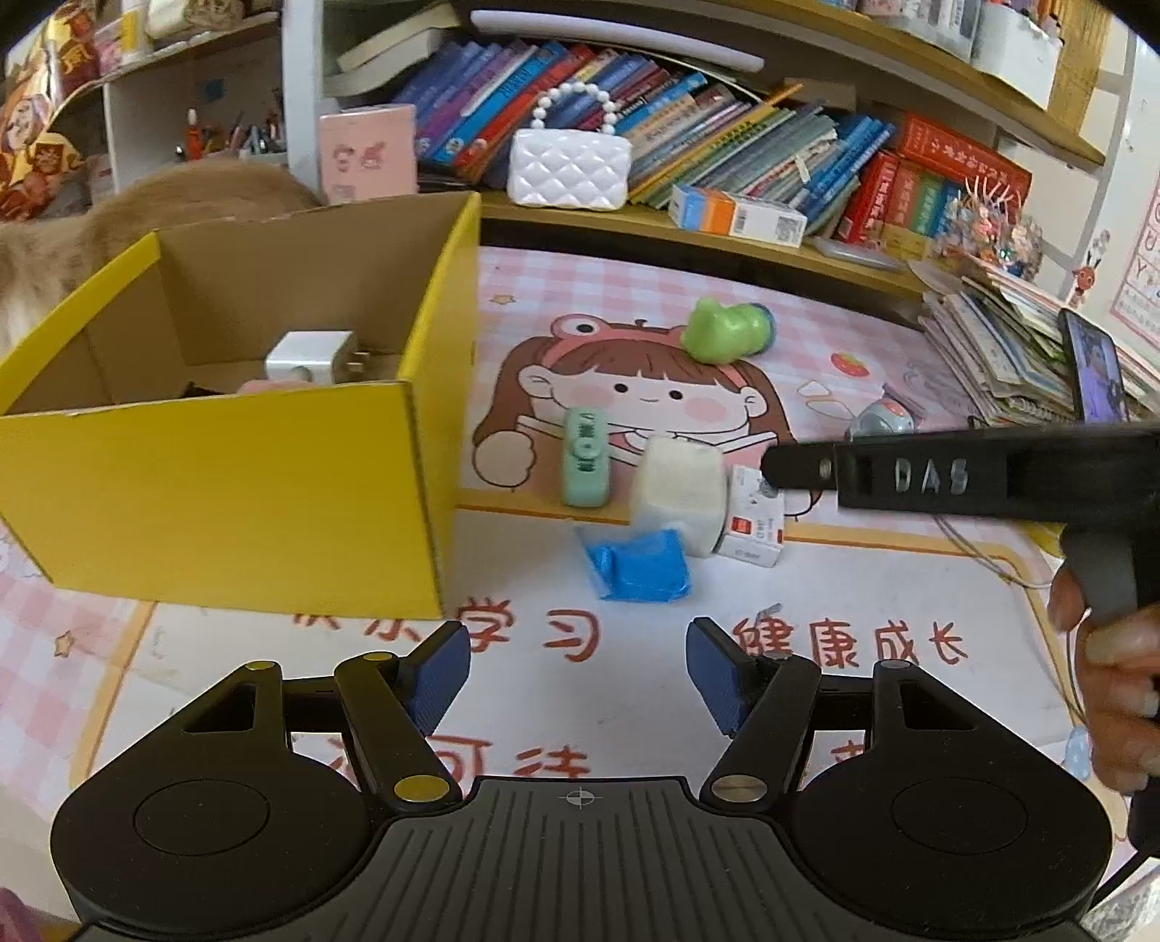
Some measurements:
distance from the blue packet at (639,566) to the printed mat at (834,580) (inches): 4.4
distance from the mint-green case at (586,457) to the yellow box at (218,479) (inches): 6.9
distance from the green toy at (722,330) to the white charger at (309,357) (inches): 10.9
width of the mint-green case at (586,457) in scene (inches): 0.9
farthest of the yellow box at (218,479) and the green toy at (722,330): green toy
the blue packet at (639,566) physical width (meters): 0.040
